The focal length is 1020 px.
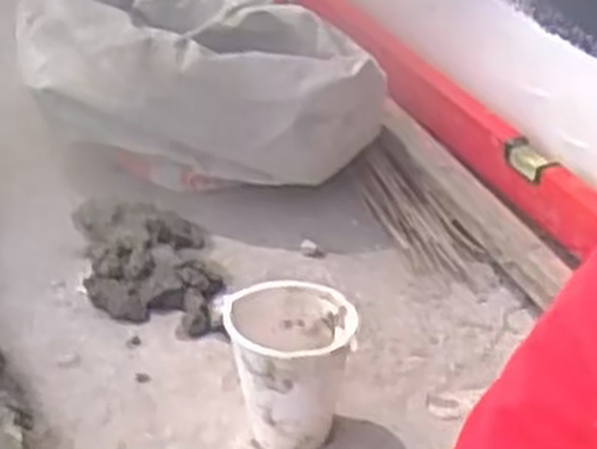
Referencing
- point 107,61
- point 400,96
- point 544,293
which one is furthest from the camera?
point 400,96

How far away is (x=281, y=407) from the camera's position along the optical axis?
2.007 feet

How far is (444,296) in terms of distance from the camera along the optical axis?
78.0cm

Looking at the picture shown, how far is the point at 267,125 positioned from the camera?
2.661 ft

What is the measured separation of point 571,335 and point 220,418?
37.2 centimetres

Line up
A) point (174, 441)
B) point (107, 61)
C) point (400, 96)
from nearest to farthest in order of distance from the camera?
1. point (174, 441)
2. point (107, 61)
3. point (400, 96)

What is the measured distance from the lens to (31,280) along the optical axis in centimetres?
79.1

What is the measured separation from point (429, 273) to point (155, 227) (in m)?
0.22

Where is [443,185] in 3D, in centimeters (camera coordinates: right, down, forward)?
(11.8, -3.2, 84.1)

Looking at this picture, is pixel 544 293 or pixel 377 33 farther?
pixel 377 33

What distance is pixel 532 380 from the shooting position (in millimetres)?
345

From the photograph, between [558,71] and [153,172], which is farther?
[153,172]

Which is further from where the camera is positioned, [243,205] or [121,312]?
[243,205]

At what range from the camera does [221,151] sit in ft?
2.69

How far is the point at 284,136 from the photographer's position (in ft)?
2.67

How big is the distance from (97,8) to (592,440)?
629 mm

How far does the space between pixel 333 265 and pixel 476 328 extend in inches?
5.06

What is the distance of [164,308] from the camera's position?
75.8 centimetres

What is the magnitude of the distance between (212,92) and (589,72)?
291mm

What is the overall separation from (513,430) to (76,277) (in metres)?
0.51

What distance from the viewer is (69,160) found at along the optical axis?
0.93 metres

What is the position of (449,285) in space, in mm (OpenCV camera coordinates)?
(116, 47, 789)

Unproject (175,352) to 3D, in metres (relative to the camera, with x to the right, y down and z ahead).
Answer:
(-0.087, 0.090, 0.723)
